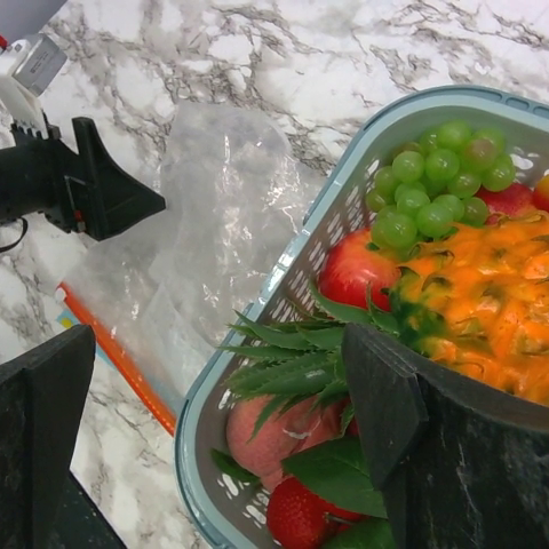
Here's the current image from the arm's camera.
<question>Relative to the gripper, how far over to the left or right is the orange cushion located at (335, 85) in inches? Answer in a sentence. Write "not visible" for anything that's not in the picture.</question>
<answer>not visible</answer>
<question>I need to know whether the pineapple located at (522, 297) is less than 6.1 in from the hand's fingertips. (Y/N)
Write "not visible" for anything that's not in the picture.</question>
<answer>Y.</answer>
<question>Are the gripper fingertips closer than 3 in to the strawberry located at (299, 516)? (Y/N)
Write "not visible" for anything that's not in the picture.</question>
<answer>N.</answer>
